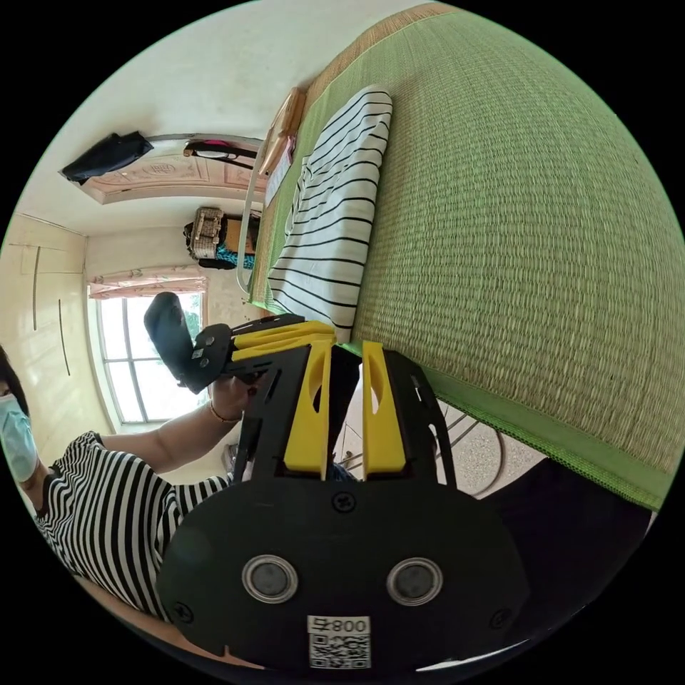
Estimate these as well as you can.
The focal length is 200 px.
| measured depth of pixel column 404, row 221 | 0.18 m |
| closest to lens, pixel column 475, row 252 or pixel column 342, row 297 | pixel column 475, row 252 |
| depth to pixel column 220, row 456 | 3.30 m |
